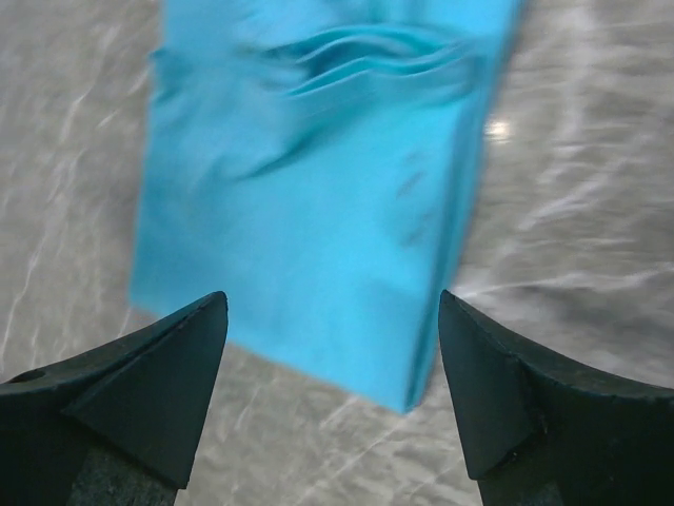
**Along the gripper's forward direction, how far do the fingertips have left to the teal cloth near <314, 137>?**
10.8 cm

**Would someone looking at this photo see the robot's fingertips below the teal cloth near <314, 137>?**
yes

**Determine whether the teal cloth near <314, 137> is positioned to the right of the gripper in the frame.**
no

